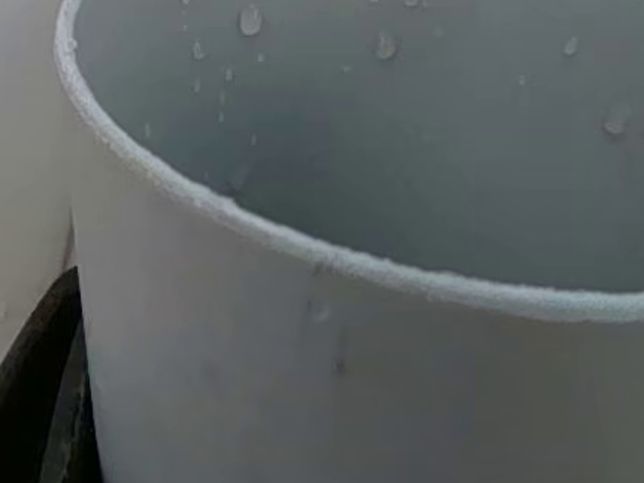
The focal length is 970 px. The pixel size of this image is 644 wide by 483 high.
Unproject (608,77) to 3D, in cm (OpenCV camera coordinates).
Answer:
(3.4, -1.9, 11.7)

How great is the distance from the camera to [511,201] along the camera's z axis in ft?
0.423

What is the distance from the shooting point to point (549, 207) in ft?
0.413

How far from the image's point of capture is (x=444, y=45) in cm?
12.5

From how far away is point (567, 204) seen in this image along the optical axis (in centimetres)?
12.4

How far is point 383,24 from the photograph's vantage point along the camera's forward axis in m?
0.123

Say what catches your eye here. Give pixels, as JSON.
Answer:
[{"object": "cup", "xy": [404, 476]}]

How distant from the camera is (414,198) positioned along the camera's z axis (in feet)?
0.437

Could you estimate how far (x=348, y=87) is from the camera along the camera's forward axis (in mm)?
126

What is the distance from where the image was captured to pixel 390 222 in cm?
13.4

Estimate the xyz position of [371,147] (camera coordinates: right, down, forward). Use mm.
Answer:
(7, -12, 130)
